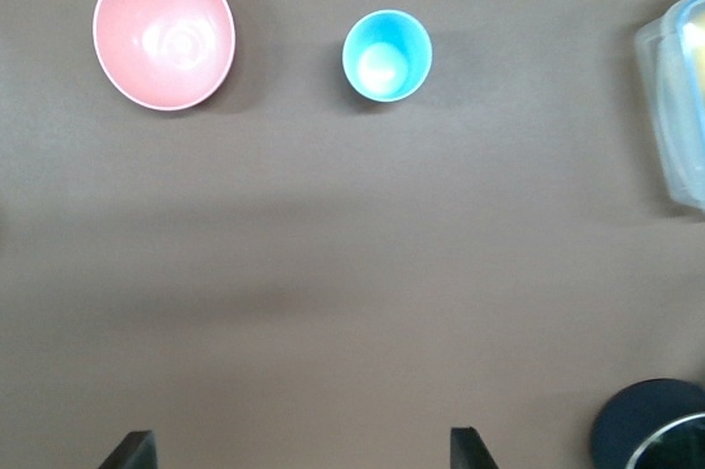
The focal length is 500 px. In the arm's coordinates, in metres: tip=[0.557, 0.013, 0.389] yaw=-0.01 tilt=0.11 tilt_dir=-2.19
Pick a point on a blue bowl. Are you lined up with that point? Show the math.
Blue bowl: pixel (389, 49)
Going straight down, the gripper lands at: (348, 234)
Gap right in the picture ≈ 0.042 m
Gap up in the picture ≈ 0.191 m
Picture right, in the arm's axes = (cos(yaw), sin(yaw)) = (cos(-0.01), sin(-0.01)) = (1.000, -0.010)
Picture up, in the arm's axes = (-sin(yaw), cos(yaw)) = (0.010, 1.000)
Move = gap right · picture right + gap up · picture up = 0.042 · (1.000, -0.010) + 0.191 · (0.010, 1.000) = (0.044, 0.191) m
Target = tip + move = (0.557, 0.013) + (0.044, 0.191) = (0.601, 0.204) m
Length of the move = √(0.044² + 0.191²) = 0.196 m
Lined up (within 0.02 m)? 0.196 ≥ 0.02, so no
